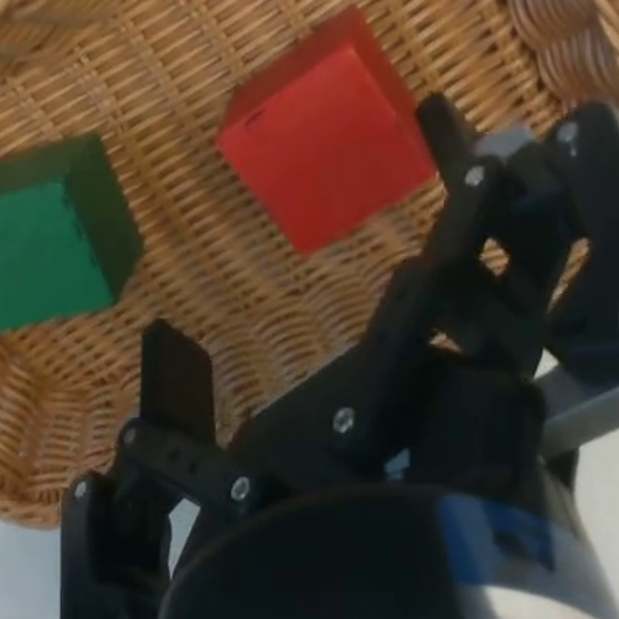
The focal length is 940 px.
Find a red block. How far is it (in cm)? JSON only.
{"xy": [320, 134], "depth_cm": 27.9}
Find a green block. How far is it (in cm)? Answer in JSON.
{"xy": [41, 233], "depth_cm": 31.7}
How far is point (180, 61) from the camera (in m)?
0.33
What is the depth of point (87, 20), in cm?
32.4
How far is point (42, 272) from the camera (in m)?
0.33
